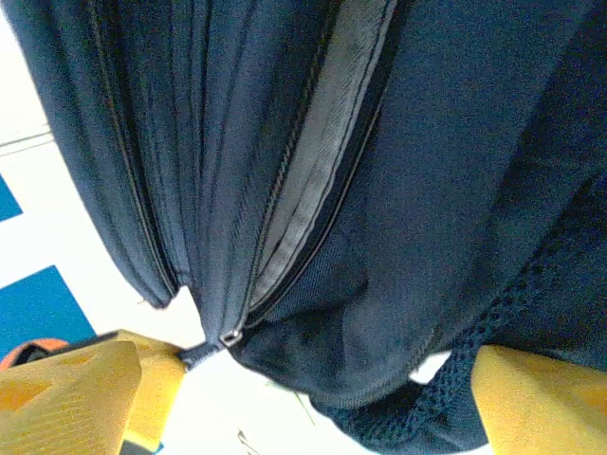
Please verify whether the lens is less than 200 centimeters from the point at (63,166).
yep

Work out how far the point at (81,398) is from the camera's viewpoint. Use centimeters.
7.2 centimeters

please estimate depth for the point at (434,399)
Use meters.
0.106 meters

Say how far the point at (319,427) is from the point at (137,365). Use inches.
12.8 inches

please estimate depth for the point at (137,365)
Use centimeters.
9.5 centimeters

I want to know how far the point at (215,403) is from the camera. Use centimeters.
77.5 centimeters

